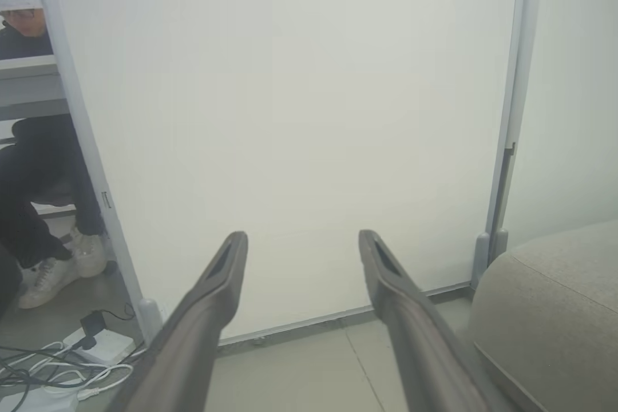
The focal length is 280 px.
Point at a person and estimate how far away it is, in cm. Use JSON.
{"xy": [28, 188], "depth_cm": 100.6}
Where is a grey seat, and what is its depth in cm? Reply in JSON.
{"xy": [571, 297], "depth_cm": 42.3}
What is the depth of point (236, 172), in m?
0.60
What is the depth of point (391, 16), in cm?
57.5
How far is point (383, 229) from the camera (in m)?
0.75
